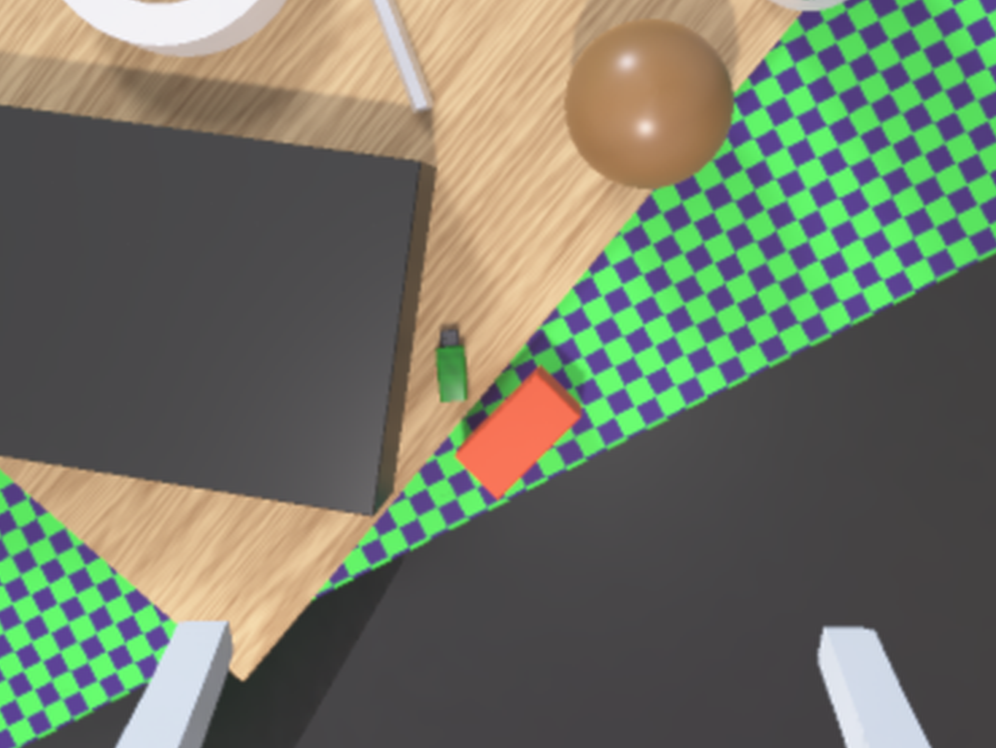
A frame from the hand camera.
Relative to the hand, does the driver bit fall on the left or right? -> left
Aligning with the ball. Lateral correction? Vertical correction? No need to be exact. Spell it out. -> right: forty-two millimetres and up: seventeen millimetres
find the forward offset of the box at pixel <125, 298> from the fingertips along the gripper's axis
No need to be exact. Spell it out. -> two hundred thirty millimetres
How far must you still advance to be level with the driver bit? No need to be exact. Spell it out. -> two hundred ninety-five millimetres
